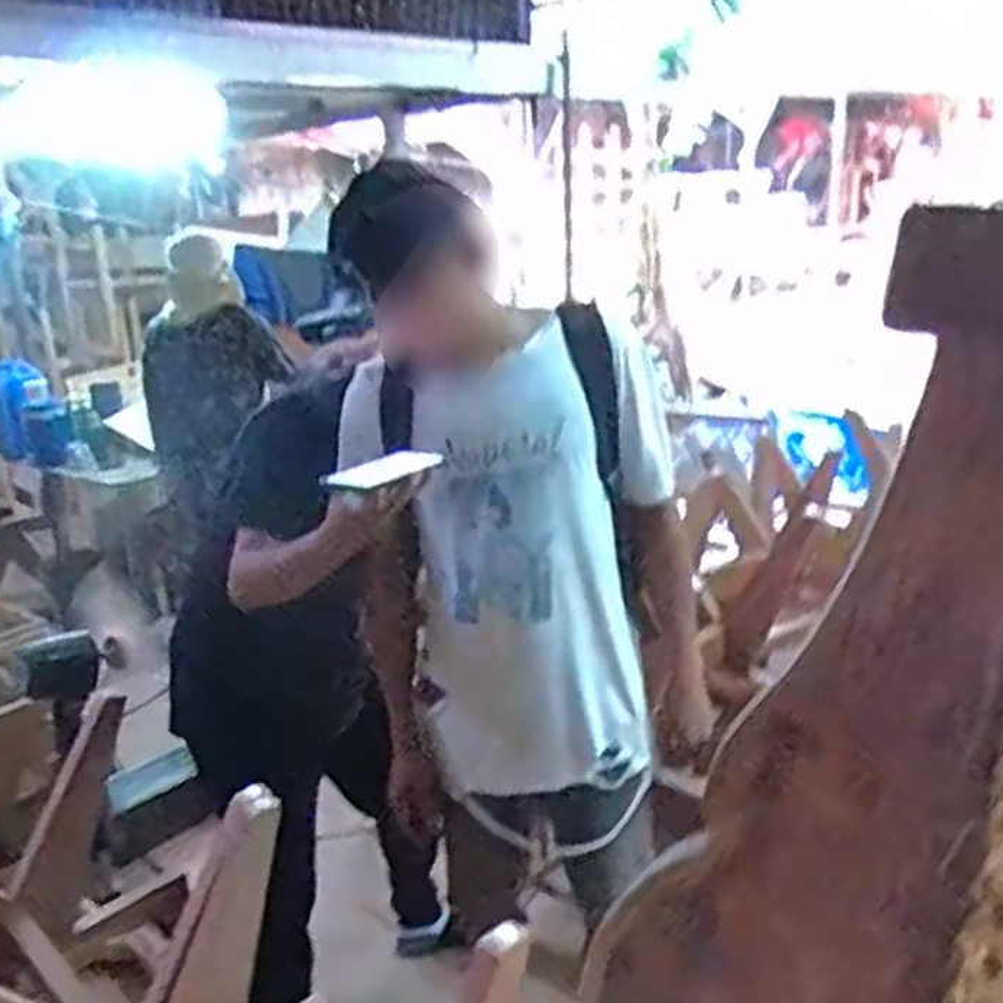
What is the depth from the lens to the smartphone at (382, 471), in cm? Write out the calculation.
Opposite edges: (327, 488), (440, 454)
Actual size parallel to the image plane ≈ 14.9 cm
Size in pixels = √((440 - 327)² + (488 - 454)²) = 118 px
Focal length ≈ 1040 px
Distance from the camera = focal length × actual size / size in pixels = 1040 × 14.9 / 118 = 131.3 cm
